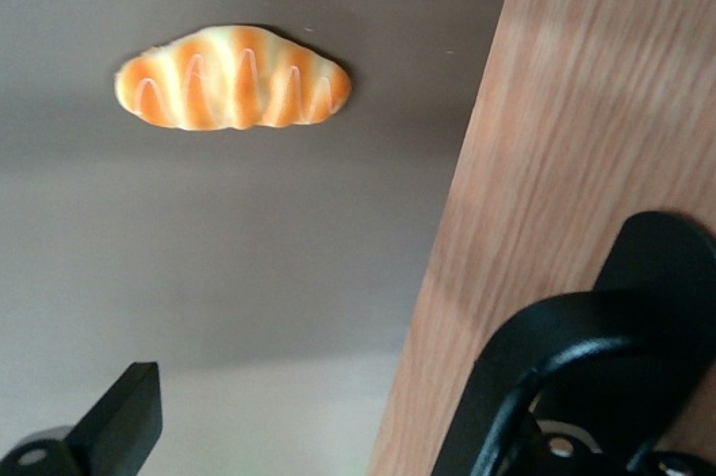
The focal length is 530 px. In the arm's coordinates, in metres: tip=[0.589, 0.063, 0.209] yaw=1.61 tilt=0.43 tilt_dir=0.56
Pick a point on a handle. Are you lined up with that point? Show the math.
Handle: pixel (678, 264)
Where the gripper would land: (262, 114)
Error right in the image ≈ 0.071 m
Error up in the image ≈ 0.057 m, after correcting for the viewing angle (in raw pixels, the point is below the landing spot)
Image right, in the arm's axes = (cos(yaw), sin(yaw)) = (cos(1.61), sin(1.61)) = (-0.039, 0.999)
Image up, in the arm's axes = (-sin(yaw), cos(yaw)) = (-0.999, -0.039)
Move = error right × image right + error up × image up = 0.071 × (-0.039, 0.999) + 0.057 × (-0.999, -0.039) = (-0.060, 0.069) m
New position = tip + move = (0.589, 0.063) + (-0.060, 0.069) = (0.529, 0.132) m
Length of the move = √((-0.060)² + 0.069²) = 0.091 m
Lined up (within 0.02 m)? 0.091 ≥ 0.02, so no
